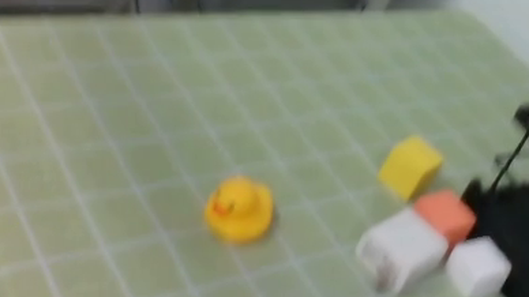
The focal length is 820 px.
| required jaw opening for the rubber duck | 46 mm |
| the rubber duck z-depth | 561 mm |
